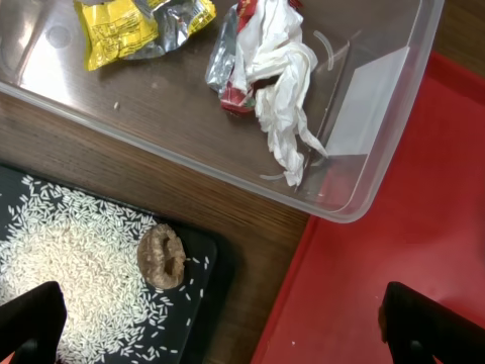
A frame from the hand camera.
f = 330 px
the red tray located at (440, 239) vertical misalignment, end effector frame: 12 centimeters down.
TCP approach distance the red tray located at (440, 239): 19 centimeters.
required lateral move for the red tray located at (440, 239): Right.
